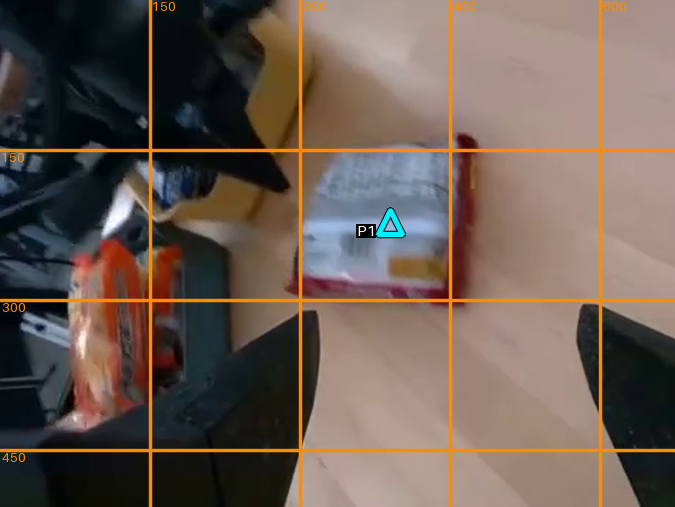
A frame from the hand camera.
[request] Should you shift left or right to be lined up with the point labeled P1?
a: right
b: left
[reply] b
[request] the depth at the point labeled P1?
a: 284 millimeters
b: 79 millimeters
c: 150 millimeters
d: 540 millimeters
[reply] a
